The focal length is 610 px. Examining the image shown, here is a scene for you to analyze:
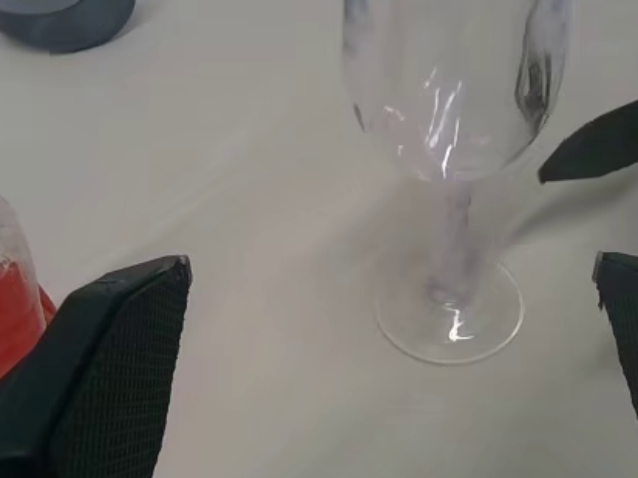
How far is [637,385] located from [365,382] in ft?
0.571

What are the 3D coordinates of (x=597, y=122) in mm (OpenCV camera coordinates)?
(127, -53, 271)

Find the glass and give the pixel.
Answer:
(454, 79)

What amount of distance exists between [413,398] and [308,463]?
4.9 cm

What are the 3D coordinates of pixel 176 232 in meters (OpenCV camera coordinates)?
(-0.076, -0.004, 0.334)

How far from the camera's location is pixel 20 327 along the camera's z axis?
20.2cm

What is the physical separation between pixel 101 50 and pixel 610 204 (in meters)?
0.406

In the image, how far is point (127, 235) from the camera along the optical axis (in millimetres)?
338

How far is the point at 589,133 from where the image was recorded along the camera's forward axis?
27.0cm

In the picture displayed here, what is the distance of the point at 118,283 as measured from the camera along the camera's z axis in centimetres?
8.2

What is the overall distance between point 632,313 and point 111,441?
75 mm

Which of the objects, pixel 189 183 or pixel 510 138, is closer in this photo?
pixel 510 138

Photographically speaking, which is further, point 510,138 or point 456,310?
point 456,310

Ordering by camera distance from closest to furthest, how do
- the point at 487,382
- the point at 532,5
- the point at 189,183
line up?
1. the point at 532,5
2. the point at 487,382
3. the point at 189,183

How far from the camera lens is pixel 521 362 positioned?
253 mm

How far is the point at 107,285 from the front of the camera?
8.1 cm

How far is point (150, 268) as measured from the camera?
0.093 m

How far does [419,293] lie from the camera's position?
28.4 centimetres
